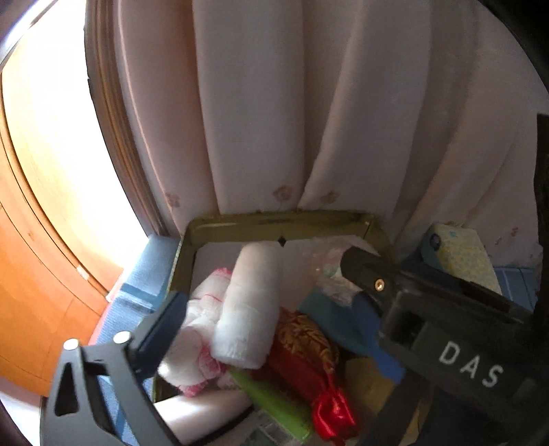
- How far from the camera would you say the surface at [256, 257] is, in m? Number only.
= 0.170
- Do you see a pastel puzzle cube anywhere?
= no
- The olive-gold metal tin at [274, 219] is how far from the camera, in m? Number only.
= 0.209
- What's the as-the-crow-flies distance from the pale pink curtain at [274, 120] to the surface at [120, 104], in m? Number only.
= 0.193
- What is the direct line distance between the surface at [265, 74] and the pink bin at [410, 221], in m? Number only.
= no pink bin visible
